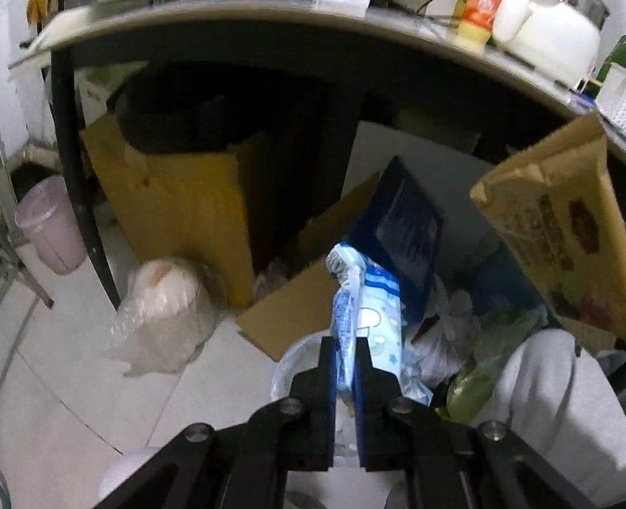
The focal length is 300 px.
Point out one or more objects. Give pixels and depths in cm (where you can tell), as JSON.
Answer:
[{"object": "clear bag-lined bin", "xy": [295, 365]}, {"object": "pink bin", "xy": [50, 223]}, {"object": "blue box", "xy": [403, 228], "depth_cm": 47.7}, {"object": "rice cooker", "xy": [556, 37]}]

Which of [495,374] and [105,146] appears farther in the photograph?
[105,146]

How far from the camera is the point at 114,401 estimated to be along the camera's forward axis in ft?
1.892

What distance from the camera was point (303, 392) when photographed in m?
0.085

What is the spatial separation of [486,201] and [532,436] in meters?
0.330

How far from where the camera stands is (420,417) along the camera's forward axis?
0.067m

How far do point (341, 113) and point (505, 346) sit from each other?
60.1 cm

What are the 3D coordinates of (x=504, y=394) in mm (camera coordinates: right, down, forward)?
(257, 190, 316)

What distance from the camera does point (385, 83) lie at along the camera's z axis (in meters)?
0.186

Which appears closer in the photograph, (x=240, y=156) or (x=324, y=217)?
(x=240, y=156)

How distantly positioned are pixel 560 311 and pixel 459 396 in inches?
19.30

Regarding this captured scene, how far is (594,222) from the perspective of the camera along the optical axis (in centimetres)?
5.8

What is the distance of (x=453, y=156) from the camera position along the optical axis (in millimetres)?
512

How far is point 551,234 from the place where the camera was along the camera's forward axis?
2.96 inches

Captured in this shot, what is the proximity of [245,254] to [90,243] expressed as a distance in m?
0.357

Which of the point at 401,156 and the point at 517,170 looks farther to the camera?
the point at 401,156

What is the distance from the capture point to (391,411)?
0.071 meters

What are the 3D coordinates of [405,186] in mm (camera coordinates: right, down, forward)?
(170, -129, 532)
